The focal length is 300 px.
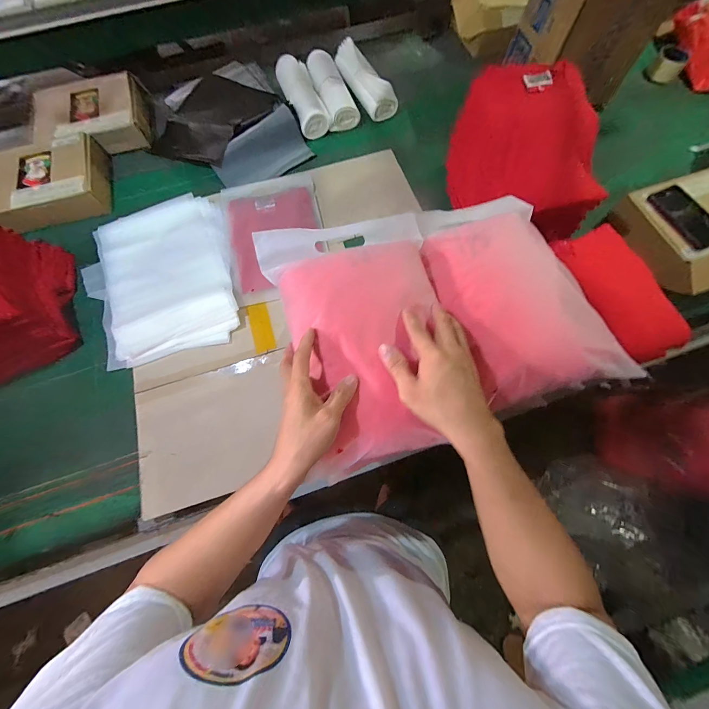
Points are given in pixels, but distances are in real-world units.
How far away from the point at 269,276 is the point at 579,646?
50.6 centimetres

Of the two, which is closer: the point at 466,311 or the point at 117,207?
the point at 466,311

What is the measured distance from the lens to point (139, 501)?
1.907 feet

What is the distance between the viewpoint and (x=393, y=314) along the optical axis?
14.61 inches

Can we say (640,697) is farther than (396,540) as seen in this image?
No

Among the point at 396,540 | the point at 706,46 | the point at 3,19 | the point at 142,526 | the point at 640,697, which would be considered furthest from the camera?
the point at 3,19

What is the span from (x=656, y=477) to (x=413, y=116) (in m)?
1.576

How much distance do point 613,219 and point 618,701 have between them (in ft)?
2.911

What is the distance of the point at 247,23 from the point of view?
135.5 centimetres

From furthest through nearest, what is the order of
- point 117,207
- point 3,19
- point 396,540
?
point 3,19
point 117,207
point 396,540

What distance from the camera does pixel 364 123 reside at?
3.007ft

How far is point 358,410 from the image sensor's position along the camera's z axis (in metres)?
0.337

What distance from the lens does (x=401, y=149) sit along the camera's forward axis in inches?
36.46

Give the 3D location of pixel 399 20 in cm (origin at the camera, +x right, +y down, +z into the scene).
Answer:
(17.0, -125.5, 113.5)

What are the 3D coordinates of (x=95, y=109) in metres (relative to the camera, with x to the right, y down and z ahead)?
(-0.753, -0.712, 0.879)

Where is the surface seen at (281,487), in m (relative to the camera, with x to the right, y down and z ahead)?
(-0.073, 0.132, 0.302)

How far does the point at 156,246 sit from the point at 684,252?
1194 millimetres

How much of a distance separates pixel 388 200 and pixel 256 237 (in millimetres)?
507

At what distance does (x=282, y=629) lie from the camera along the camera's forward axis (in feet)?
0.804

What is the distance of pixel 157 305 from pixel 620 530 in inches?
66.94

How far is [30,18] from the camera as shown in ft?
4.939

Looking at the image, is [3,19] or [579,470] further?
[3,19]

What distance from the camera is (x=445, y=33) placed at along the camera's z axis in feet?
3.579
